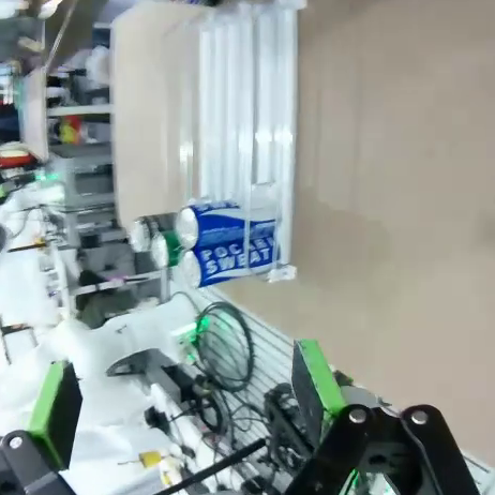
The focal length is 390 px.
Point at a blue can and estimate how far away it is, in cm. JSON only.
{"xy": [206, 266], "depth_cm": 46.7}
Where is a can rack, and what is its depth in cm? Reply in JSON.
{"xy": [235, 56], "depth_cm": 53.0}
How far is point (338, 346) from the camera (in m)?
0.48
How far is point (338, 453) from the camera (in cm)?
8.4
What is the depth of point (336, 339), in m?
0.48
